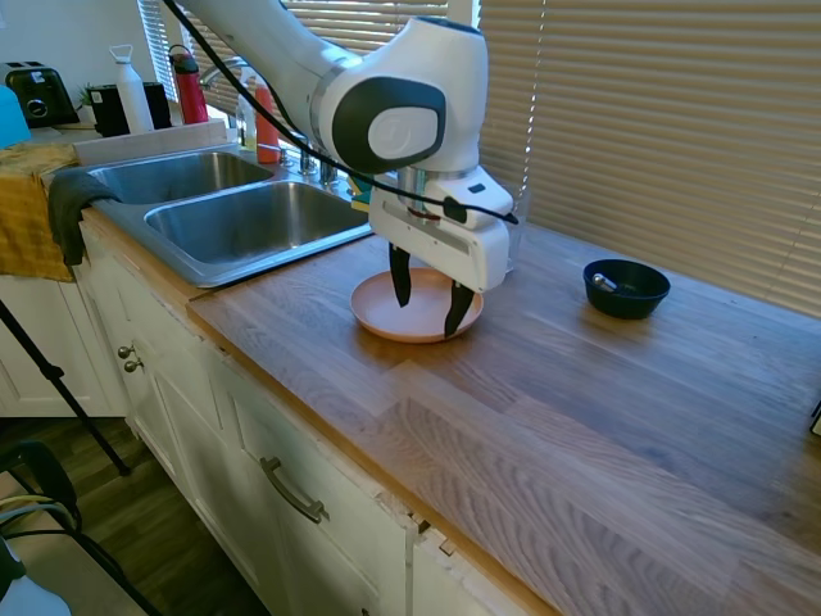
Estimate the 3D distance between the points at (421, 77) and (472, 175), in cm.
11.8
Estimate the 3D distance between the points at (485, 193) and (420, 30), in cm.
16.1
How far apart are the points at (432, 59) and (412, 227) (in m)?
0.195
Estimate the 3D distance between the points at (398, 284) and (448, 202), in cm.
18.6
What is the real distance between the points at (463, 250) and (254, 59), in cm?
27.2
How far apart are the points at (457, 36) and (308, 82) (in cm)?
13.8
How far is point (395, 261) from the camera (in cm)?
65.3
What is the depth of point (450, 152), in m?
0.496
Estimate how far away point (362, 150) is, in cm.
43.3
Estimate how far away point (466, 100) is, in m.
0.468
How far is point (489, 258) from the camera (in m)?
0.517
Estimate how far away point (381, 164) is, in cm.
44.8
